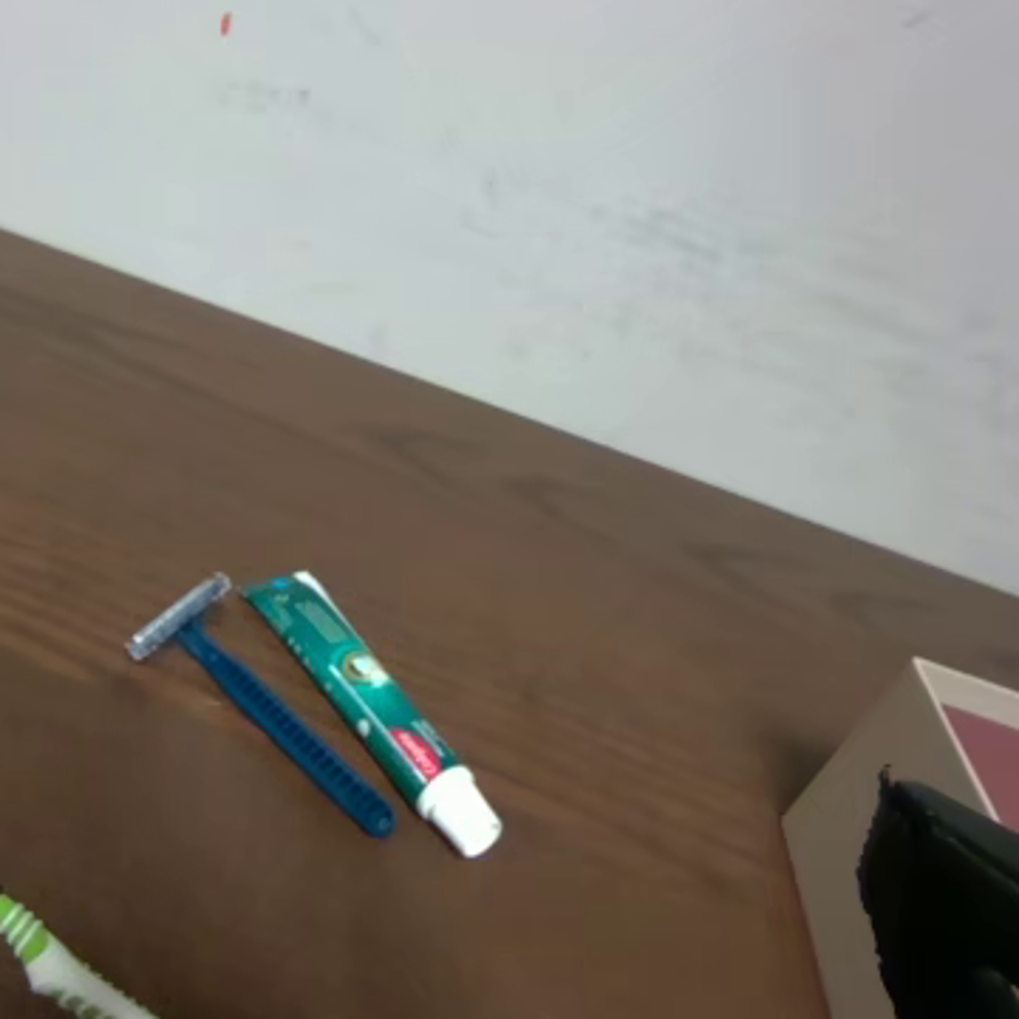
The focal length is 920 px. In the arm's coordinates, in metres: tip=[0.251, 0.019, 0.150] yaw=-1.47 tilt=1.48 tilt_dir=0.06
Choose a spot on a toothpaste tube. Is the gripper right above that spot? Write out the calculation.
Toothpaste tube: at (304, 618)
Going straight down, the gripper lands: below the picture
Error right in the picture: about 0.011 m
Error up in the picture: about 0.222 m
Picture right, in the arm's axes = (cos(yaw), sin(yaw)) = (cos(-1.47), sin(-1.47)) = (0.101, -0.995)
Picture up, in the arm's axes = (-sin(yaw), cos(yaw)) = (0.995, 0.101)
Move = error right * picture right + error up * picture up = 0.011 * (0.101, -0.995) + 0.222 * (0.995, 0.101) = (0.222, 0.011) m
Target = tip + move = (0.251, 0.019) + (0.222, 0.011) = (0.473, 0.030) m
Distance to move = sqrt(0.222^2 + 0.011^2) = 0.222 m
Lined up (within 0.02 m)? 0.222 >= 0.02, so no
